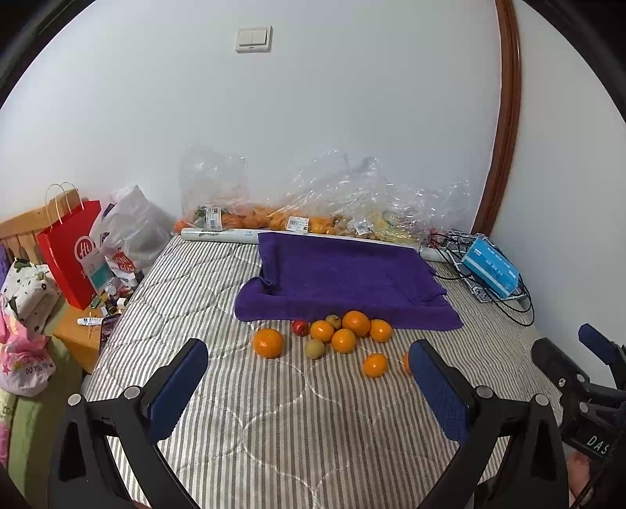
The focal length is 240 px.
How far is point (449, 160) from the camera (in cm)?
59.2
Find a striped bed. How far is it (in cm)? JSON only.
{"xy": [274, 423], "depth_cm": 23.5}
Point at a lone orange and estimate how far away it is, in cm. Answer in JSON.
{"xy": [268, 343], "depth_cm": 30.0}
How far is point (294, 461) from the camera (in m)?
0.198
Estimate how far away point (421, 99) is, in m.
0.487
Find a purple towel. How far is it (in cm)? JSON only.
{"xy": [344, 281], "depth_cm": 45.8}
